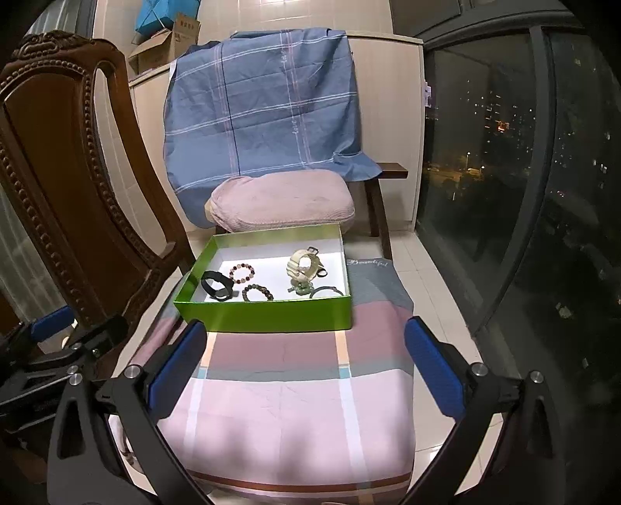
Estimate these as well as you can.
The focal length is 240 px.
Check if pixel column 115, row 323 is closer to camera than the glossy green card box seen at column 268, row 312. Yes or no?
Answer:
yes
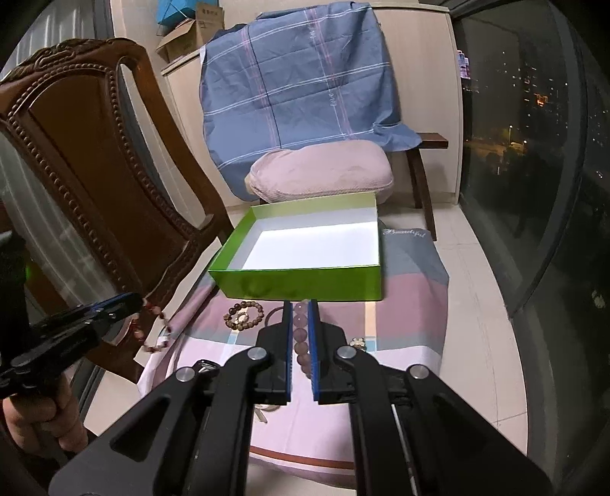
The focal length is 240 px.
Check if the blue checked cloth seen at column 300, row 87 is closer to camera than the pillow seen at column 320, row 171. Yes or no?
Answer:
no
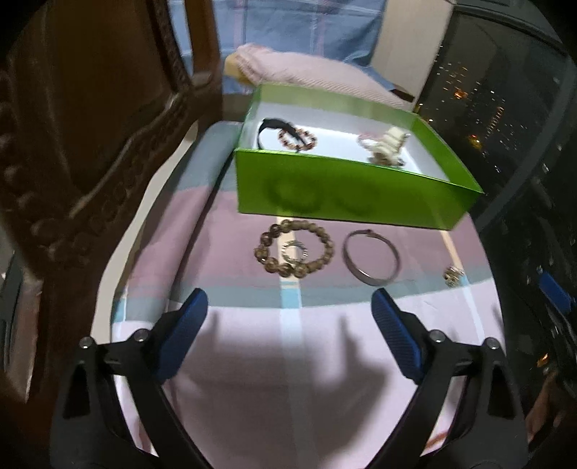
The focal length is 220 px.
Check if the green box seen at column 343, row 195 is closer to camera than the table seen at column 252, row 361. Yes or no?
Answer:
no
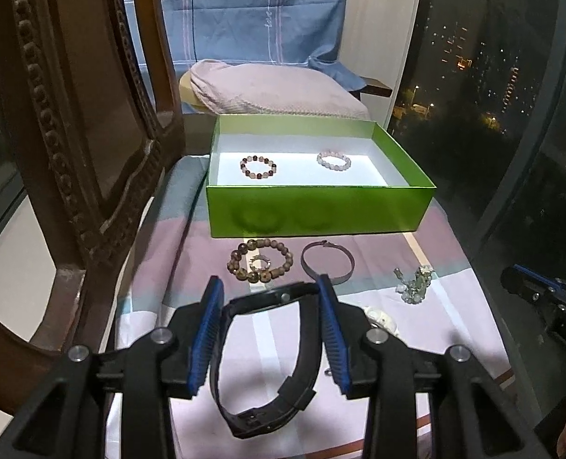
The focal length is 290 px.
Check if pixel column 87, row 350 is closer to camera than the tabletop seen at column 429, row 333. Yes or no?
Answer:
yes
